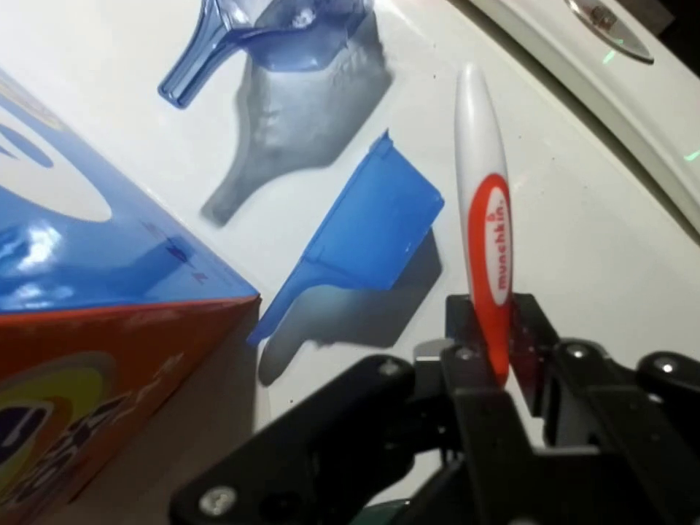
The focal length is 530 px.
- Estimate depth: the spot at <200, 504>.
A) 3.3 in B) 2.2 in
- A
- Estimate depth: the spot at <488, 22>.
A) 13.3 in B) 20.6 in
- A
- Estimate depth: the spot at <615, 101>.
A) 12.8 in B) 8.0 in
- A
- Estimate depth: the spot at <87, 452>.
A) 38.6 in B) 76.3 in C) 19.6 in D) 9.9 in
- D
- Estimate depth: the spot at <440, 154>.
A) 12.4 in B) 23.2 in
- A
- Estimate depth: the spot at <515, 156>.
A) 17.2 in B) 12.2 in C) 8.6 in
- B
